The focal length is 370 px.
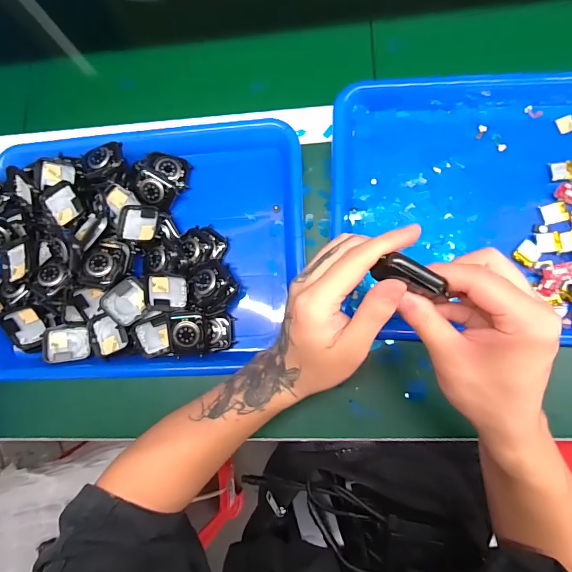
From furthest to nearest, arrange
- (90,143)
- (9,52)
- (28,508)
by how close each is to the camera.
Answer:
(9,52) > (28,508) > (90,143)

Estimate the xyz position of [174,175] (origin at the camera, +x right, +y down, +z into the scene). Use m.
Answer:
(-0.116, -0.115, 0.385)

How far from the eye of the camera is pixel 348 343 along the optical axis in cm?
24.2

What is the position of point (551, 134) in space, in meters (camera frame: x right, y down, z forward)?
(0.260, -0.148, 0.363)

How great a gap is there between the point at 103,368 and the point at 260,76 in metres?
0.962

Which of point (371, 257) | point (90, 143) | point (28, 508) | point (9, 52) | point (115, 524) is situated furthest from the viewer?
point (9, 52)

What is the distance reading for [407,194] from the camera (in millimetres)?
367

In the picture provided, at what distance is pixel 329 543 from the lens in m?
0.392

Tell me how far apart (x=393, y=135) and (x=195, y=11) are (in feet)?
2.619

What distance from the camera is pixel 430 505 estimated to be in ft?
1.343

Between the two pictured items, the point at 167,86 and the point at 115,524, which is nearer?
the point at 115,524

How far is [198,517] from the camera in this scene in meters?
0.947

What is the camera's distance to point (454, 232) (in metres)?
0.359

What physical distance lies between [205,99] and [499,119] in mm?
900

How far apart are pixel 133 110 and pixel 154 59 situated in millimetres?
135

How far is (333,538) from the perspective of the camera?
0.399 metres

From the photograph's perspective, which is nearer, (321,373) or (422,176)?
(321,373)

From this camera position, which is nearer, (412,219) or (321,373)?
(321,373)

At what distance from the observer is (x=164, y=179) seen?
1.230 feet

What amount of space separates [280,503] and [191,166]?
1.331 ft

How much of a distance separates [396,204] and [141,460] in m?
0.327

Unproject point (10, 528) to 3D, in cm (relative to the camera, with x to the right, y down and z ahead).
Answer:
(-42.0, 37.0, 56.6)

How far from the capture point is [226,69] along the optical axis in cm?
102.2
